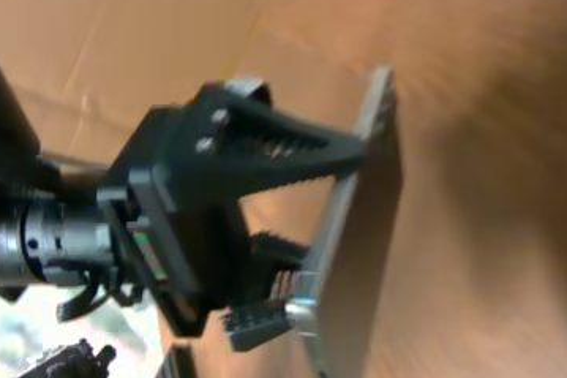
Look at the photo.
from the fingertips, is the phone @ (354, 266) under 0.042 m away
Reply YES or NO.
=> NO
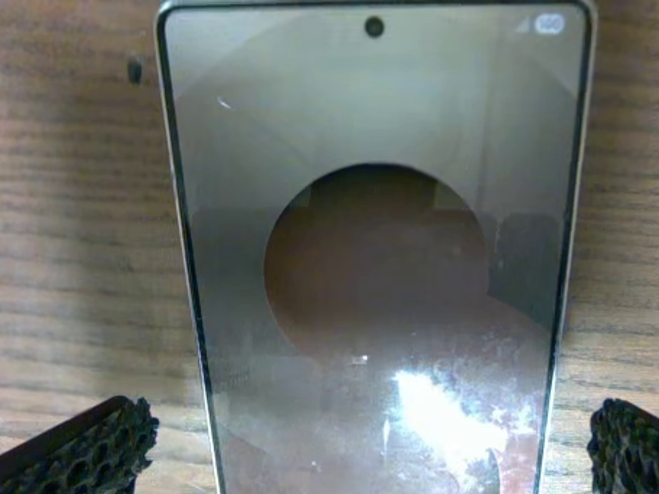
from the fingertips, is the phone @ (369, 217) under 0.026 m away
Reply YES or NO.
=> NO
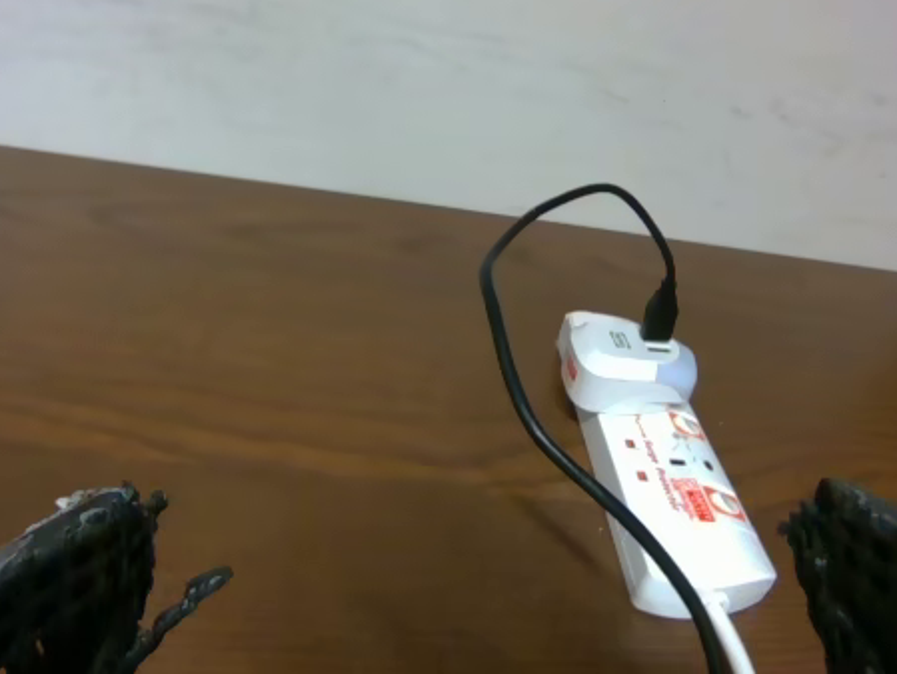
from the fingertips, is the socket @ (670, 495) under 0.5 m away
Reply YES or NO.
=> YES
